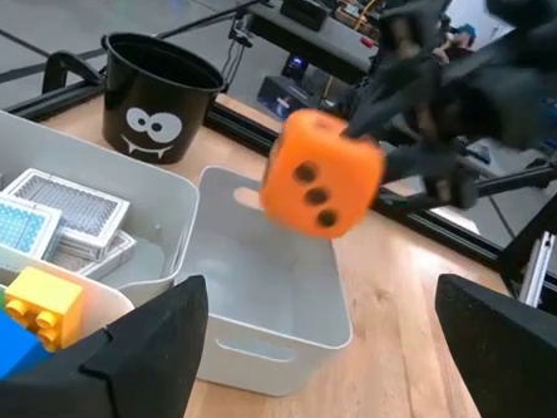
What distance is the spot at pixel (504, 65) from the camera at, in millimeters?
around 330 millimeters
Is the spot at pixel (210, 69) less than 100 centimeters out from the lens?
yes
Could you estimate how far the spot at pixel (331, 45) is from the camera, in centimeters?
around 98.1 centimeters
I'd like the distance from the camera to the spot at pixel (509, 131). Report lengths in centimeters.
around 29.9 centimeters
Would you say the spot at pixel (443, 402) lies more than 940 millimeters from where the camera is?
no
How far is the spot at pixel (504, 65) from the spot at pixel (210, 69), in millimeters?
around 360 millimeters
